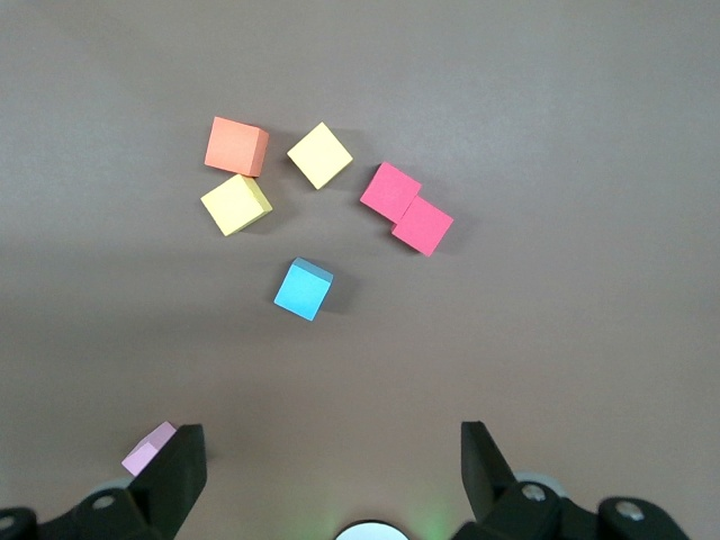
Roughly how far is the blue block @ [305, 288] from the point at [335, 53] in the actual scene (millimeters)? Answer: Around 321 mm.
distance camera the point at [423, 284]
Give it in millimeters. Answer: Around 647 mm.
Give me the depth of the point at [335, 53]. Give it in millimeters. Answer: Somewhere near 587 mm.
